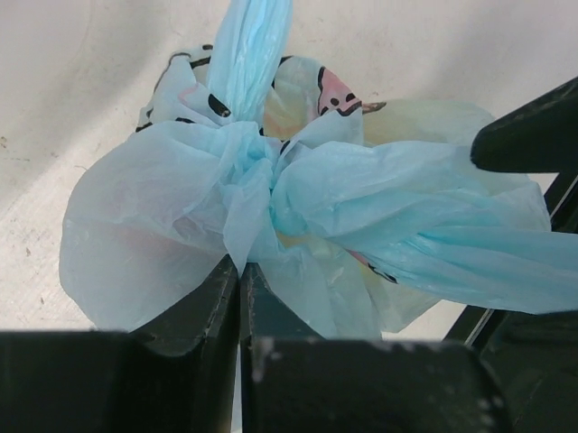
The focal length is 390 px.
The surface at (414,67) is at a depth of 32 centimeters.
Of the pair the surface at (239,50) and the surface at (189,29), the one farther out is the surface at (189,29).
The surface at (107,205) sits 15 centimeters from the camera.
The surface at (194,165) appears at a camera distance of 14 centimeters.
